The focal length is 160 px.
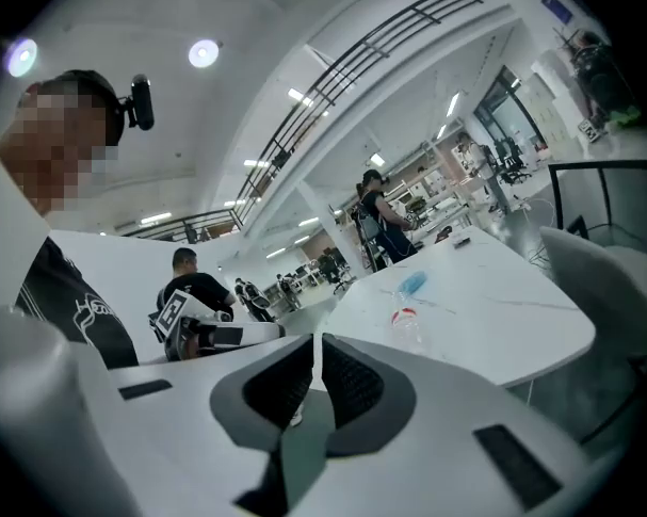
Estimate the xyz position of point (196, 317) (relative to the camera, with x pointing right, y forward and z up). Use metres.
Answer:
(-0.169, 0.174, -0.079)

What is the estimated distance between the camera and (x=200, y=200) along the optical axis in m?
5.10

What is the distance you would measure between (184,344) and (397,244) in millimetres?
1576

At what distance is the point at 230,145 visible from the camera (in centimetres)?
344.8

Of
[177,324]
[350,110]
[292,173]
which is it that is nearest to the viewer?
[177,324]

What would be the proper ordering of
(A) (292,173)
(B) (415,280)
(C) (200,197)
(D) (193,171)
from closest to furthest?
(B) (415,280), (A) (292,173), (D) (193,171), (C) (200,197)

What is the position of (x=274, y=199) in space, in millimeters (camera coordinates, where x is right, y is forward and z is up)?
(-1060, 3300, 1277)

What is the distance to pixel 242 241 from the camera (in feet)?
13.98

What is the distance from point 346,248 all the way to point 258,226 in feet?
7.73

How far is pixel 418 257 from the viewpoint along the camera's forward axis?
2.325 feet

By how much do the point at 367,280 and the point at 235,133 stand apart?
4.85 metres

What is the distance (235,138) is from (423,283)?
5.03 metres

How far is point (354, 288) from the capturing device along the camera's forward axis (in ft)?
2.92

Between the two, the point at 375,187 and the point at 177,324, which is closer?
the point at 177,324

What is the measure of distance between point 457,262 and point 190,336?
0.68m

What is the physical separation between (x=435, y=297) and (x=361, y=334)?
229 millimetres

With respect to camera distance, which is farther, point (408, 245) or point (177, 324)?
point (408, 245)

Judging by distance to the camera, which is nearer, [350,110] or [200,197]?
[350,110]

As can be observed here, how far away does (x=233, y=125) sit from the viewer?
3091 mm

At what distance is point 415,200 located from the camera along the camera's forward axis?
87.39 inches

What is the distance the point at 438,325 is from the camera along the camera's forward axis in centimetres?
29.3

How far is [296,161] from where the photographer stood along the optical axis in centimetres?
264.1

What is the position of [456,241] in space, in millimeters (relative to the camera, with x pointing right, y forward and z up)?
(490, 501, 62)
